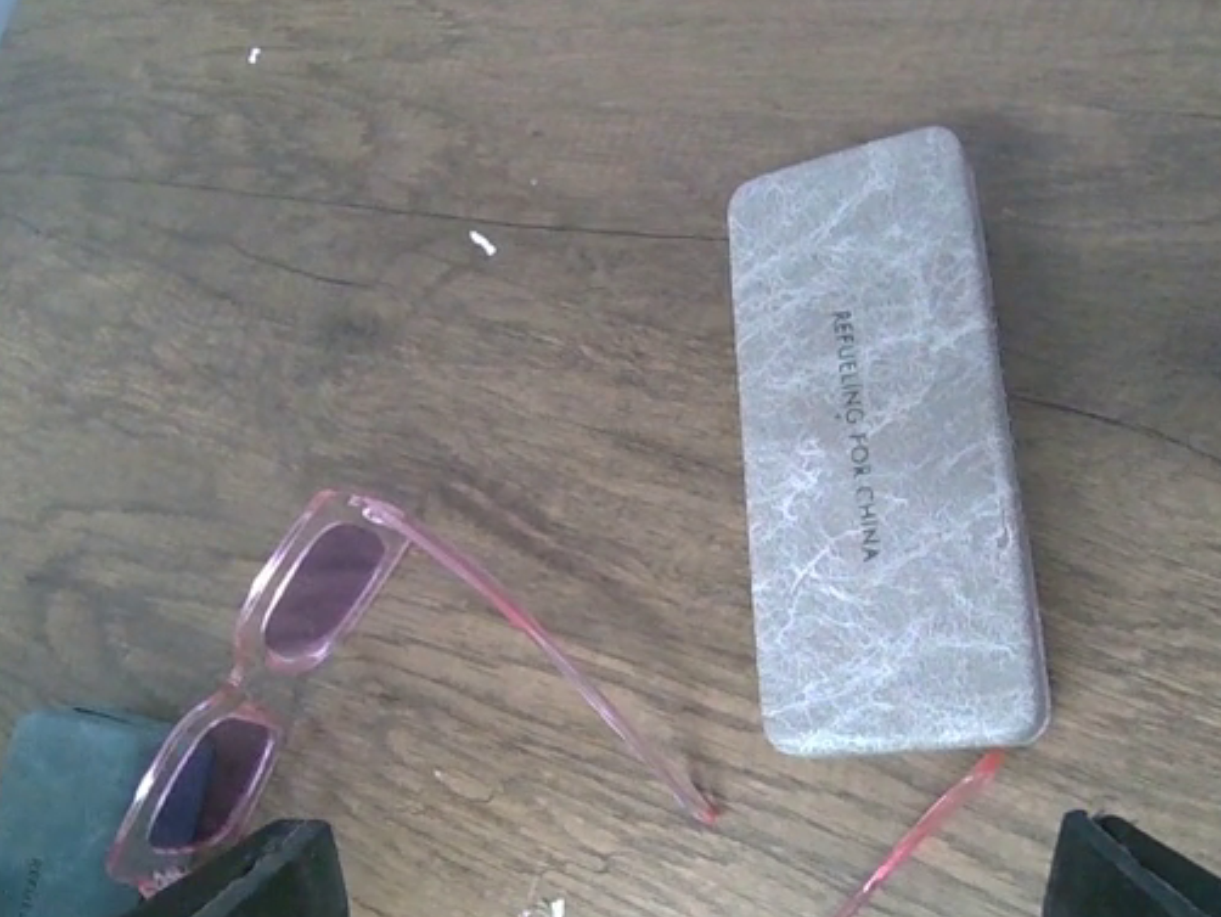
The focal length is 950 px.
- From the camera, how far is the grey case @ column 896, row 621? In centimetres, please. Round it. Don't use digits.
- Twenty-two centimetres
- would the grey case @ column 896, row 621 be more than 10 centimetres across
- No
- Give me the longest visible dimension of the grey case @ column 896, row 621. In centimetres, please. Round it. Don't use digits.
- Sixteen centimetres
